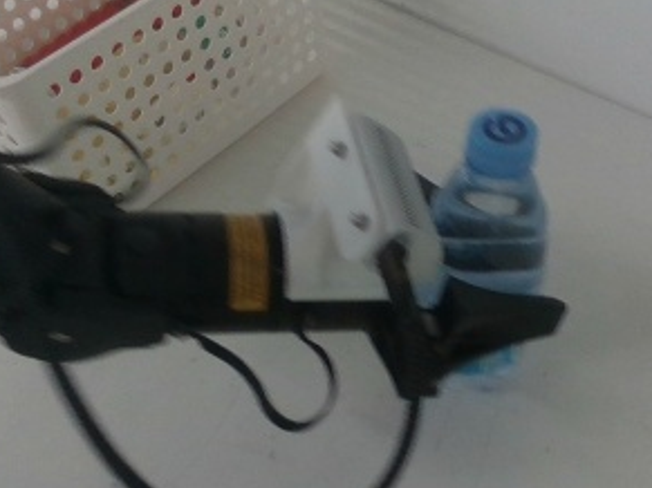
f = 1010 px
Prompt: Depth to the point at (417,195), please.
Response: 41 centimeters

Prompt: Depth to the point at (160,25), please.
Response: 61 centimeters

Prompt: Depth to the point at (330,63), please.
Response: 78 centimeters

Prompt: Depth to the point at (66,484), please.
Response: 53 centimeters

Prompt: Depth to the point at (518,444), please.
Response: 52 centimeters

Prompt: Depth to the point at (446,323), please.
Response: 44 centimeters

